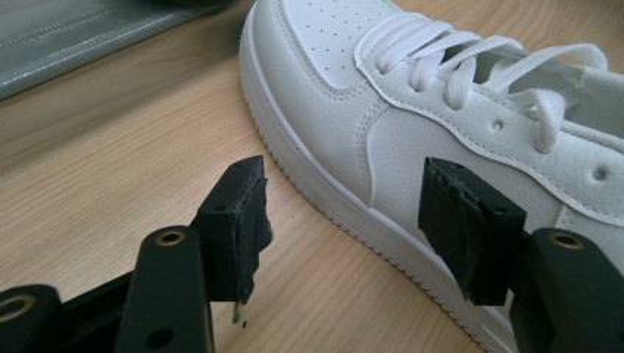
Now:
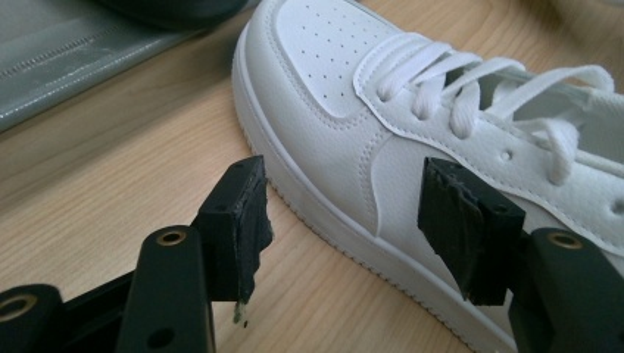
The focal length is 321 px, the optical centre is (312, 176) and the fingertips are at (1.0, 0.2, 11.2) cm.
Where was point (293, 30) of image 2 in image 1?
[300, 5]
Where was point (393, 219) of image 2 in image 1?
[387, 188]
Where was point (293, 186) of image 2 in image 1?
[293, 156]
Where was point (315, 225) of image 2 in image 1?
[312, 196]
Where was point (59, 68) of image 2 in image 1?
[74, 36]
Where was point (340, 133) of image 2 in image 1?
[339, 103]
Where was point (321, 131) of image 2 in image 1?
[321, 102]
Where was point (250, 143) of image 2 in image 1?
[254, 116]
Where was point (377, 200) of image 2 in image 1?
[372, 169]
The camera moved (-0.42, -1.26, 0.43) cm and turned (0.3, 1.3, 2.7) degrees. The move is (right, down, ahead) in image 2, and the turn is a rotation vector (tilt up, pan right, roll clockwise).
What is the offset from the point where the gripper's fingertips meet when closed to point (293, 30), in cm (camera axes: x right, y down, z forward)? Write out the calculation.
Match in image 1: (300, 5)
Lens distortion: small
Without the rotation = (300, 5) rotated by (-0.3, -1.3, -2.7) degrees = (285, 8)
Shift in y = 8 - 30 = -22 px
Pixels from centre = 8 - 176 = -168 px
Depth = (focal length · move down - pixels from centre · move ahead) / shift = (321 · (-1.26) - (-168) · 0.43) / (-22) = (-404.46 - (-72.24)) / (-22) = -332.22 / (-22) = 15.1 cm
Right of the camera = (x - centre x) · depth / focal length = (293 - 312) · 15.1 / 321 = -0.9 cm
Down from the camera = (y - centre y) · depth / focal length = (30 - 176) · 15.1 / 321 = -6.9 cm
From the fingertips = (right, down, depth) - fingertips = (-0.9, -6.9, 15.1) - (1.0, 0.2, 11.2) = (-1.9, -7.1, 3.9) cm
Between the fingers? no
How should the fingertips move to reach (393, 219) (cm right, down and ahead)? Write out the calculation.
Match in image 1: (387, 188)
Lens distortion: small
Without the rotation = (387, 188) rotated by (-0.3, -1.3, -2.7) degrees = (380, 186)
Shift in y = 186 - 219 = -33 px
Pixels from centre = 186 - 176 = 10 px
Depth = (focal length · move down - pixels from centre · move ahead) / shift = (321 · (-1.26) - 10 · 0.43) / (-33) = (-404.46 - 4.3) / (-33) = -408.76 / (-33) = 12.4 cm
Right of the camera = (x - centre x) · depth / focal length = (393 - 312) · 12.4 / 321 = 3.1 cm
Down from the camera = (y - centre y) · depth / focal length = (219 - 176) · 12.4 / 321 = 1.7 cm
From the fingertips = (right, down, depth) - fingertips = (3.1, 1.7, 12.4) - (1.0, 0.2, 11.2) = (2.1, 1.5, 1.2) cm
Between the fingers? maybe
